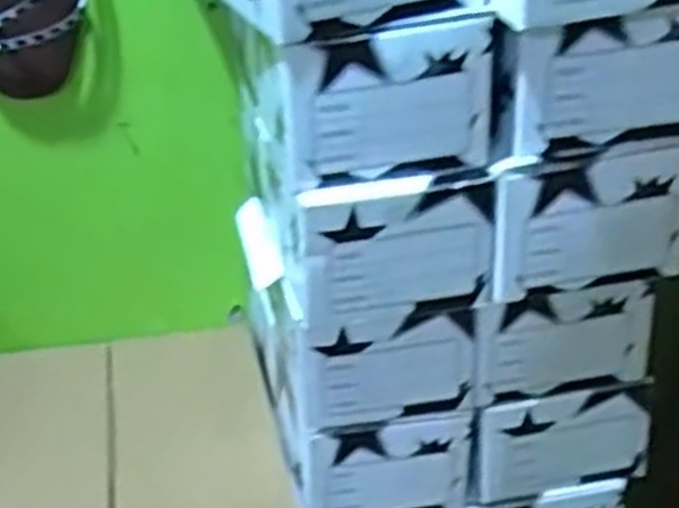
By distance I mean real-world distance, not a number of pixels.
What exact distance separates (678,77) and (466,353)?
8.37 inches

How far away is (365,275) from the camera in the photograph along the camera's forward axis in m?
0.596

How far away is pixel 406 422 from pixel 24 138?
0.402 metres

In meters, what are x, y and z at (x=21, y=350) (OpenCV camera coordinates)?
(-0.311, 0.095, 0.874)

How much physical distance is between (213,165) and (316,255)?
30.2 centimetres

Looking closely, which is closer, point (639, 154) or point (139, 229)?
point (639, 154)

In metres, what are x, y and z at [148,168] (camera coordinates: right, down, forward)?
(-0.174, -0.078, 0.833)

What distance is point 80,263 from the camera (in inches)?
33.82

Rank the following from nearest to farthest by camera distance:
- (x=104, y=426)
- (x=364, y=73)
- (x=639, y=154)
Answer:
(x=364, y=73) → (x=639, y=154) → (x=104, y=426)

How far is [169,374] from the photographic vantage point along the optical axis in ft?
2.773

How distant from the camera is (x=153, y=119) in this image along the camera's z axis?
2.662ft

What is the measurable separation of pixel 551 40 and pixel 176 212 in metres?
0.409

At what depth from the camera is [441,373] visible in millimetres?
660

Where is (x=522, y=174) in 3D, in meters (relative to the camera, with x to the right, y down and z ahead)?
(0.106, -0.047, 0.588)

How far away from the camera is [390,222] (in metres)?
0.579

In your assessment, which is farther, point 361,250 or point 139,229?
point 139,229

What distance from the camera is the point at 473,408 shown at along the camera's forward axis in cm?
68.1

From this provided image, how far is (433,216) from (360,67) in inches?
4.08

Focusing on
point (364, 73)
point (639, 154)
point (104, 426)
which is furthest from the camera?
point (104, 426)

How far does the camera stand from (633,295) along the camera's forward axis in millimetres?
661

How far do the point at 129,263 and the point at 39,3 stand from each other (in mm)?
272

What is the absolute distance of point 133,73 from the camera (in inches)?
31.02

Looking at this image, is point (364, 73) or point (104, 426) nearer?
point (364, 73)
